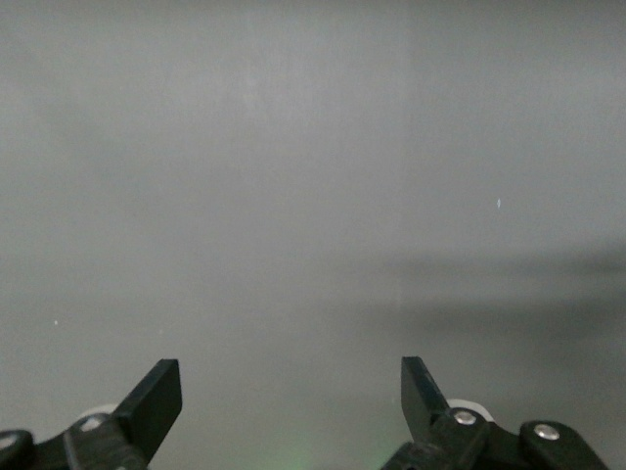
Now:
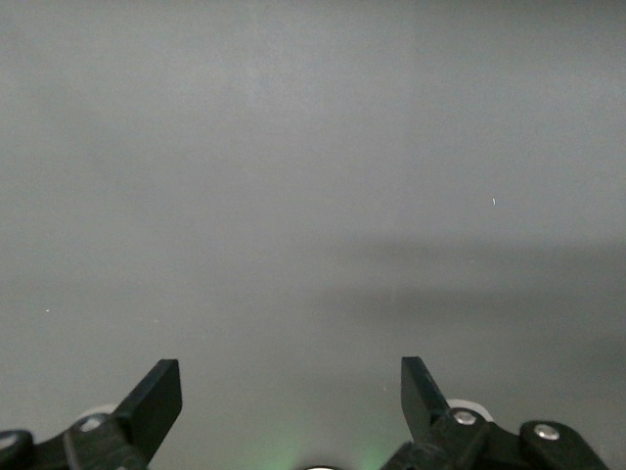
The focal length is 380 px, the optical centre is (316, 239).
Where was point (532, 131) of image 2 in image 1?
[534, 130]
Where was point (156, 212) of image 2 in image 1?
[159, 222]
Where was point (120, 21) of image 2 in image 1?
[122, 36]
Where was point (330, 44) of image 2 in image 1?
[326, 51]
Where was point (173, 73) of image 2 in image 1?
[173, 85]
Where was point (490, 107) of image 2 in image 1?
[490, 107]
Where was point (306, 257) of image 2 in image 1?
[308, 263]
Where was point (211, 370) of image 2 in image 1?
[216, 380]
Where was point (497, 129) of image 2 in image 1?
[498, 129]
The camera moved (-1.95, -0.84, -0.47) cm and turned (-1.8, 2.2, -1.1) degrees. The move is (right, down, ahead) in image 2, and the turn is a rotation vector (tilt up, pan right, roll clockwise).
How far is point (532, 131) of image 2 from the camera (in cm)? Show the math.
Same point in image 1: (534, 130)
Lens distortion: small
Corrected for the turn = (534, 130) rotated by (1.8, -2.2, 1.1) degrees = (519, 123)
Parallax in x = 519 - 532 = -13 px
Pixels from centre = 519 - 316 = 203 px
Depth = (focal length · move right - pixels from centre · move ahead) / parallax = (380 · (-1.95) - 203 · (-0.47)) / (-13) = (-741 - (-95.41)) / (-13) = -645.59 / (-13) = 49.7 cm
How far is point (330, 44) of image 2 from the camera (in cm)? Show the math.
Same point in image 1: (326, 51)
Lens distortion: small
Corrected for the turn = (326, 51) rotated by (1.8, -2.2, 1.1) degrees = (315, 36)
Parallax in x = 315 - 330 = -15 px
Pixels from centre = 315 - 316 = -1 px
Depth = (focal length · move right - pixels from centre · move ahead) / parallax = (380 · (-1.95) - (-1) · (-0.47)) / (-15) = (-741 - 0.47) / (-15) = -741.47 / (-15) = 49.4 cm
